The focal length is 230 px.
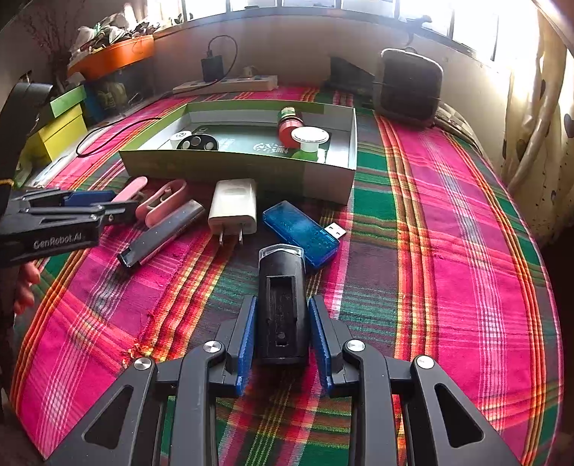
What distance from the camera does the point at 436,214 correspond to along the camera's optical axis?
0.180m

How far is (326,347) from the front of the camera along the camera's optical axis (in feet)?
0.248

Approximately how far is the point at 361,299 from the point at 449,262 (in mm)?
84

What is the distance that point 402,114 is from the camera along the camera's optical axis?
323 mm

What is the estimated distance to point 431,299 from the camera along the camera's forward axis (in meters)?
0.127

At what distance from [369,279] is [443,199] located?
136mm

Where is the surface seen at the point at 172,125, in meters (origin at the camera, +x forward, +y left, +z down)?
(0.271, 0.157, -0.151)

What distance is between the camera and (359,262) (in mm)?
147

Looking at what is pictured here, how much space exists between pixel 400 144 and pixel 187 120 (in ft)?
1.008

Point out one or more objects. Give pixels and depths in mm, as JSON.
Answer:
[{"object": "green box", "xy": [244, 167], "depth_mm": 179}]

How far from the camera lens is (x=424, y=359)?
63 mm

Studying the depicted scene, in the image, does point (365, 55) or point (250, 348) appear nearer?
point (250, 348)

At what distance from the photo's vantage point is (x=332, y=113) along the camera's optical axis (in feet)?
0.848

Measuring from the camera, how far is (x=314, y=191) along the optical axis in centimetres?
18.1

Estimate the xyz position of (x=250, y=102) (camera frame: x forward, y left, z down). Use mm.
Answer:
(270, 47, -174)

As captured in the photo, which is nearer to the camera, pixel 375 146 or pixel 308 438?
pixel 308 438

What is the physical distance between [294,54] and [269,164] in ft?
1.538

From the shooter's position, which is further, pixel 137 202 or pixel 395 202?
pixel 395 202
